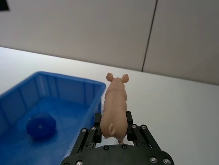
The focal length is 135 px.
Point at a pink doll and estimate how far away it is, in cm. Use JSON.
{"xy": [115, 101], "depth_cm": 16.4}
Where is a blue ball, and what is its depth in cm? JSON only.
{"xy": [41, 125], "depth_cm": 24.9}
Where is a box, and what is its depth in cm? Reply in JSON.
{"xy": [68, 77], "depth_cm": 31.5}
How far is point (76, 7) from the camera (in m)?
0.473
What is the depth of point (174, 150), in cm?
25.9
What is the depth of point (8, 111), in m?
0.260
